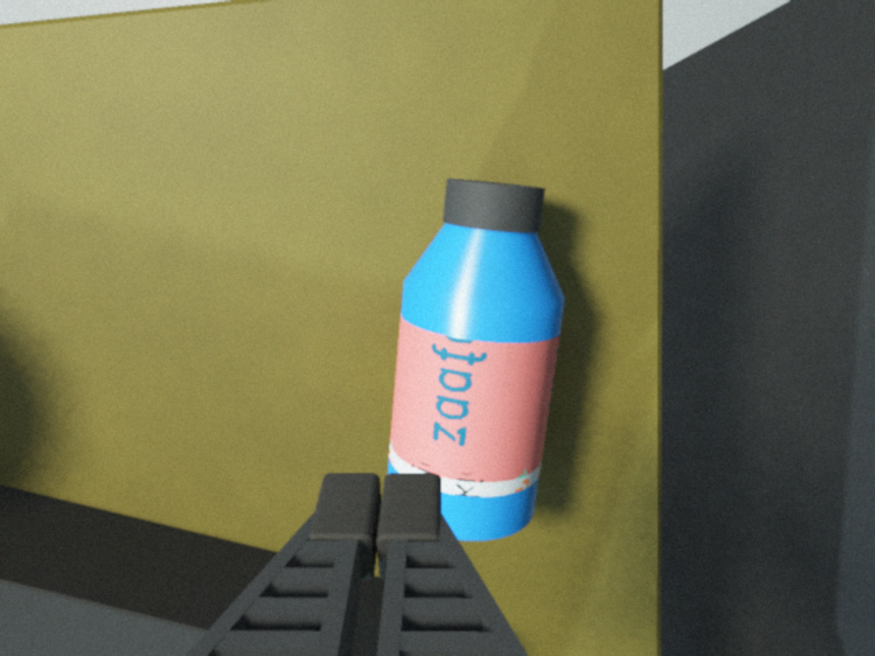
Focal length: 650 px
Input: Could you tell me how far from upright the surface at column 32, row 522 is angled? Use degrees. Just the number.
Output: 0
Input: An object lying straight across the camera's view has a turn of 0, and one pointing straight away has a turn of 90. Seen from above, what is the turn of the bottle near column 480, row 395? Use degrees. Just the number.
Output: 85
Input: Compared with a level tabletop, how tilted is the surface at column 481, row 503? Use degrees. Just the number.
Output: 15
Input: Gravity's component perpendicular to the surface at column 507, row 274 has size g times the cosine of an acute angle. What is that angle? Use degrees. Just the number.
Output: 35
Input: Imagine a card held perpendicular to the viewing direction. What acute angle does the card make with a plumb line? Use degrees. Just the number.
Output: 76
